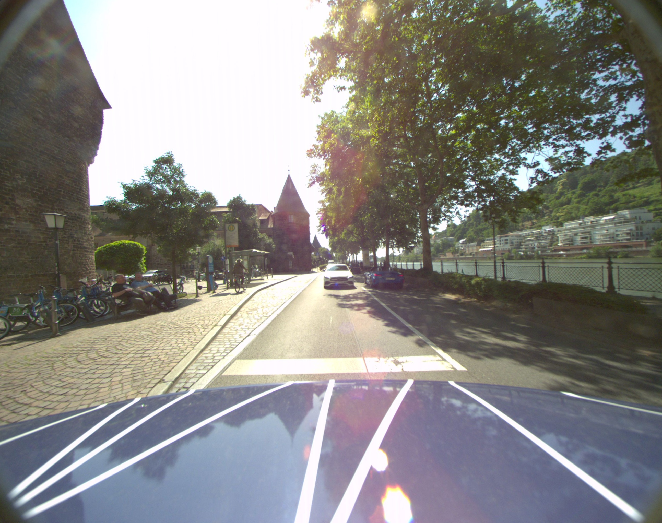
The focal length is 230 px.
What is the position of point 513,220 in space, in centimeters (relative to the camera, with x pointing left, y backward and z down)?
(-1206, -1545, -288)

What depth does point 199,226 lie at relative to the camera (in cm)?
1111

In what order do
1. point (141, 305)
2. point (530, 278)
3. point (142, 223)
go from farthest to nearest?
point (530, 278) > point (142, 223) > point (141, 305)

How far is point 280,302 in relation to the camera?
9.58 meters

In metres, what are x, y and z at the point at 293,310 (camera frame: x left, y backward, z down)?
(1.35, -8.18, 1.64)

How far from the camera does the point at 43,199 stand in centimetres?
1305

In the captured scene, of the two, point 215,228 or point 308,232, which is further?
point 308,232

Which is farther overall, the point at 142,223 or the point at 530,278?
the point at 530,278

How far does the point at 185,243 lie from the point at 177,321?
522cm

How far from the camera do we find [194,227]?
37.2 feet

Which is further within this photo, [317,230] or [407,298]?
[317,230]

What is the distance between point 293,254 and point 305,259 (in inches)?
103

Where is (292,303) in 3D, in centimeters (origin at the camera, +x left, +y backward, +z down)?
(162, -949, 160)

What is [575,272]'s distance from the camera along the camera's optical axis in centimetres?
917

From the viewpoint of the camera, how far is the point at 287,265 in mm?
45433

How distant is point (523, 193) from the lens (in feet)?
46.6

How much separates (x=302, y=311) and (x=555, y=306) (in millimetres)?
6951

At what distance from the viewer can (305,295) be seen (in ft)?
39.1

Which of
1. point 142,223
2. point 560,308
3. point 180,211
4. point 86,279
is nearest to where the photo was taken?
point 560,308

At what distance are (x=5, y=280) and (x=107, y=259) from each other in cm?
1679

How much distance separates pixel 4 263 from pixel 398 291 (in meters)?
19.8

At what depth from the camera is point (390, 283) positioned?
1228 centimetres

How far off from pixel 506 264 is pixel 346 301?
378 inches
